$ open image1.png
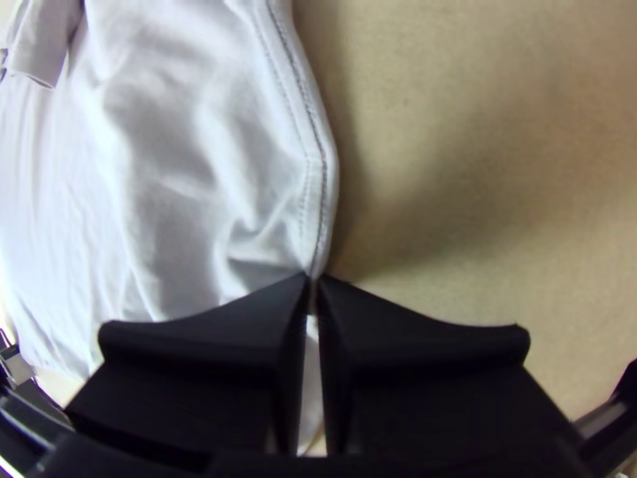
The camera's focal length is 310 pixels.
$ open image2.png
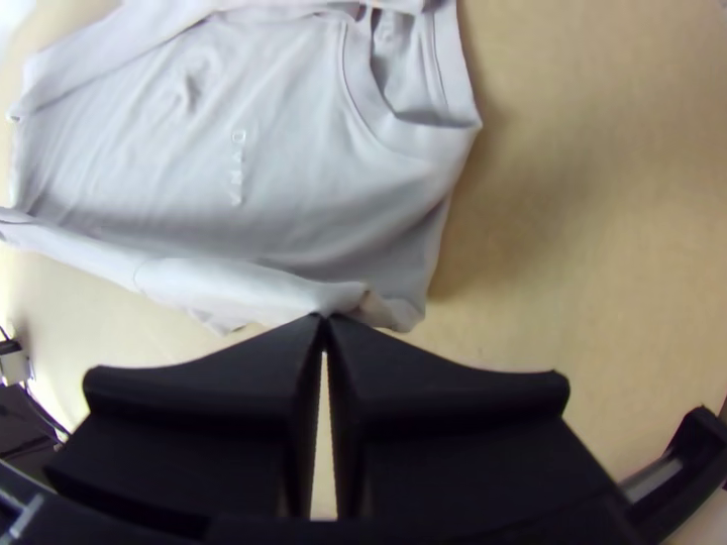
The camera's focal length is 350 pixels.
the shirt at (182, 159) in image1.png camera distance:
115 mm
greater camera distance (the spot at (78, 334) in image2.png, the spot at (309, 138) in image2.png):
the spot at (78, 334) in image2.png
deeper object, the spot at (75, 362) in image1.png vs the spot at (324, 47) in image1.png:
the spot at (75, 362) in image1.png
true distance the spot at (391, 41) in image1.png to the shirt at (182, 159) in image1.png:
95 mm
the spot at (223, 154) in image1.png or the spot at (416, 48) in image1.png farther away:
the spot at (223, 154) in image1.png
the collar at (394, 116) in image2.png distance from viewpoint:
196 mm
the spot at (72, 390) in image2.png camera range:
331 mm
